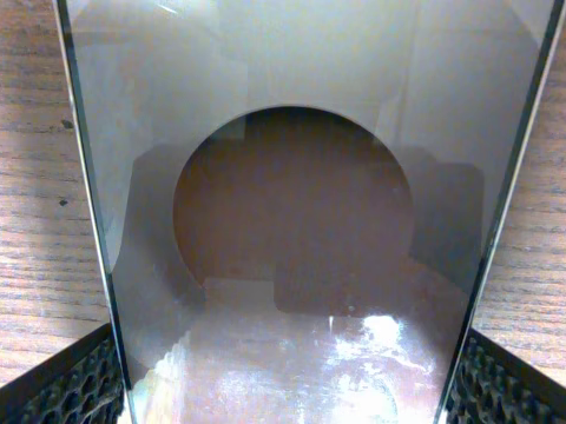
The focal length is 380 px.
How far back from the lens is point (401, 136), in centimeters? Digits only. 7.2
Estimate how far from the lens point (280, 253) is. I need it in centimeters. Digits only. 8.1
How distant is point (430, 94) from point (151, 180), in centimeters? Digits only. 5.6
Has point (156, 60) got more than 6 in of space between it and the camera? No.
